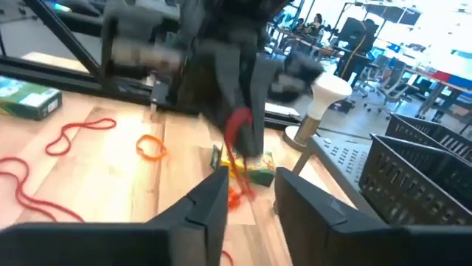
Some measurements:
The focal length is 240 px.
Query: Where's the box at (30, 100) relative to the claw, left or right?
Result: left
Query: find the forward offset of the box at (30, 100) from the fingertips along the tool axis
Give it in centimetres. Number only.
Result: 27.7
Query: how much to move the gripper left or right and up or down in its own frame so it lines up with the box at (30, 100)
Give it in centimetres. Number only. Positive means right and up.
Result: [-33.7, -2.6]
